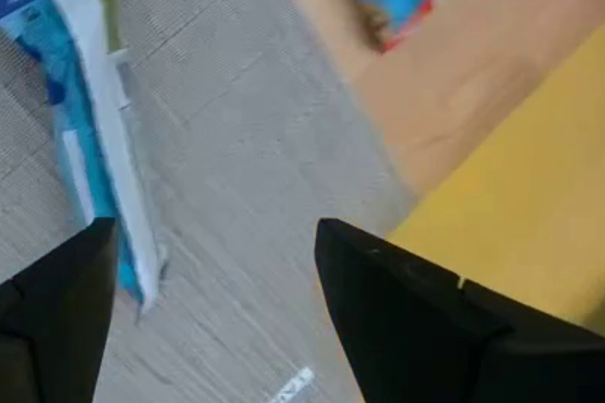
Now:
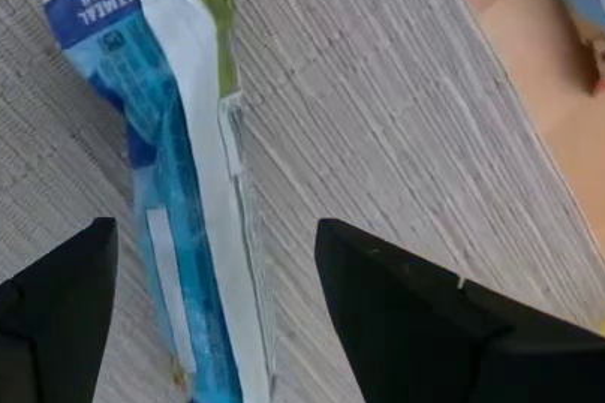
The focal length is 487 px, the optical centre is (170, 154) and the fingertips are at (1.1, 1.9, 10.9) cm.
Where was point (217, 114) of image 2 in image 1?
[108, 64]
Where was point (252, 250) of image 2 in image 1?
[139, 162]
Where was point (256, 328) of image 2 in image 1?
[148, 227]
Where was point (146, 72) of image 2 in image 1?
[55, 35]
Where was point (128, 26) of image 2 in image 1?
[41, 3]
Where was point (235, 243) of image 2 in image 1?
[126, 155]
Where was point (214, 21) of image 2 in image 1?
[102, 0]
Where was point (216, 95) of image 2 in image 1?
[106, 51]
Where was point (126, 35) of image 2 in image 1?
[41, 9]
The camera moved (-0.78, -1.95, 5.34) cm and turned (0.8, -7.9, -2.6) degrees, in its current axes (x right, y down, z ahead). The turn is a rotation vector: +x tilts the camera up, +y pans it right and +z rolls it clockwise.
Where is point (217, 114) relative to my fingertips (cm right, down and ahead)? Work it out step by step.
In image 1: (108, 64)
Lens distortion: small
Corrected for the turn = (108, 64) rotated by (-0.8, 7.9, 2.6) degrees = (179, 70)
Disparity in y = 70 - 114 = -44 px
Pixels from centre = 70 - 154 = -84 px
Depth = (focal length * move down - pixels from centre * move ahead) / disparity = (487 * (-1.95) - (-84) * 5.34) / (-44) = (-949.65 - (-448.56)) / (-44) = -501.09 / (-44) = 11.4 cm
Right of the camera = (x - centre x) * depth / focal length = (217 - 170) * 11.4 / 487 = 1.1 cm
Down from the camera = (y - centre y) * depth / focal length = (114 - 154) * 11.4 / 487 = -0.9 cm
Offset = (right, down, depth) - fingertips = (1.1, -0.9, 11.4) - (1.1, 1.9, 10.9) = (0.0, -2.8, 0.5) cm
Would the fingertips close on that exact spot? no
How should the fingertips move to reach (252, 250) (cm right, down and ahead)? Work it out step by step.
In image 1: (139, 162)
Lens distortion: small
Corrected for the turn = (139, 162) rotated by (-0.8, 7.9, 2.6) degrees = (206, 169)
Disparity in y = 169 - 250 = -81 px
Pixels from centre = 169 - 154 = 15 px
Depth = (focal length * move down - pixels from centre * move ahead) / disparity = (487 * (-1.95) - 15 * 5.34) / (-81) = (-949.65 - 80.1) / (-81) = -1029.75 / (-81) = 12.7 cm
Right of the camera = (x - centre x) * depth / focal length = (252 - 170) * 12.7 / 487 = 2.1 cm
Down from the camera = (y - centre y) * depth / focal length = (250 - 154) * 12.7 / 487 = 2.5 cm
Offset = (right, down, depth) - fingertips = (2.1, 2.5, 12.7) - (1.1, 1.9, 10.9) = (1.0, 0.6, 1.8) cm
Would the fingertips close on that exact spot? maybe
